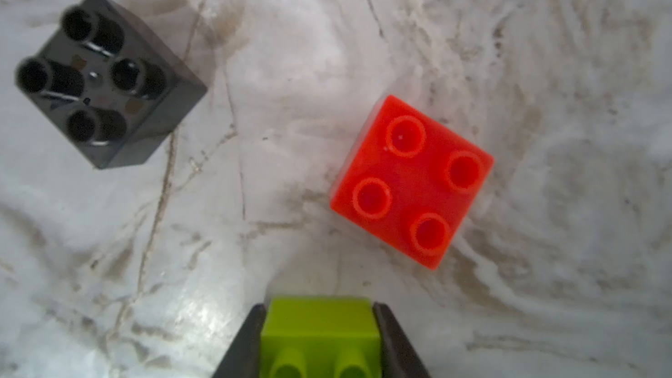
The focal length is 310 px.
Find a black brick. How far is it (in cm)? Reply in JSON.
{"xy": [112, 84], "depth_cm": 7.5}
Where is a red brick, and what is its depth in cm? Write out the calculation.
Location: (412, 180)
Endpoints: (354, 147), (465, 215)
Size in the image = sqrt((465 - 354)**2 + (215 - 147)**2) = 130 px
Actual size ~ 3.2 cm
Distance = focal length * actual size / size in the image = 310 * 3.2 / 130 = 7.6 cm
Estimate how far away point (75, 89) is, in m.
0.079
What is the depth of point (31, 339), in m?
0.100
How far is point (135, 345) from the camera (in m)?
0.099
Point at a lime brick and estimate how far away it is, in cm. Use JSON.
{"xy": [318, 353], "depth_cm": 7.5}
